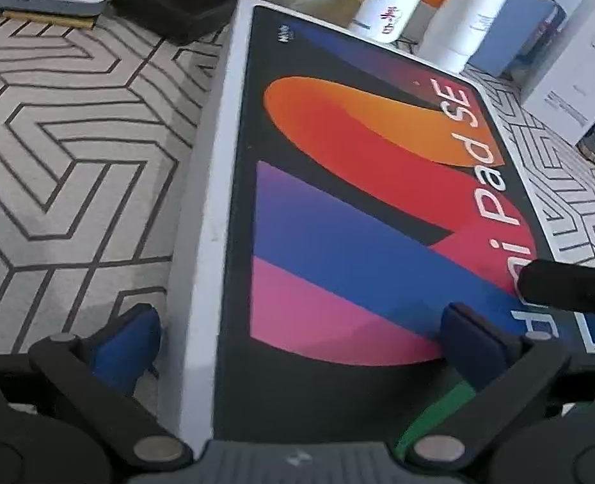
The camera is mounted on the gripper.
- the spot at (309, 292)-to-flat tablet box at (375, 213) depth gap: 33mm.
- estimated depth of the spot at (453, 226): 193mm.
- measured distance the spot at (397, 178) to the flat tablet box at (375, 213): 28mm.
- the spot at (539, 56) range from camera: 416mm.
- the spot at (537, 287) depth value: 178mm.
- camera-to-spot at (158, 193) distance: 199mm.
